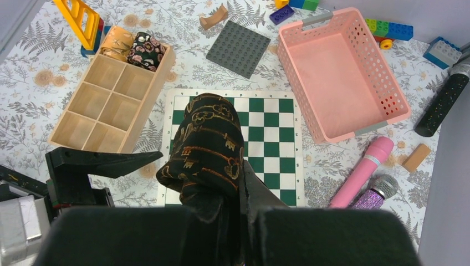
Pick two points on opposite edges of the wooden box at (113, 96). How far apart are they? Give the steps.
Real span ≈ 16.8 cm
Endpoints: (81, 81), (149, 113)
Apparent span = √((149 - 81)² + (113 - 81)²) = 75 px
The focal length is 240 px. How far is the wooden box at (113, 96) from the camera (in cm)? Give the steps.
Distance = focal length · real span / apparent span = 240 · 16.8 / 75 = 53.8 cm
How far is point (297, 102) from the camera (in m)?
0.600
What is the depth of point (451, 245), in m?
0.494
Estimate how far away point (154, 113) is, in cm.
58.7
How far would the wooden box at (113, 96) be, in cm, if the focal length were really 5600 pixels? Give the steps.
Distance = focal length · real span / apparent span = 5600 · 16.8 / 75 = 1254.4 cm
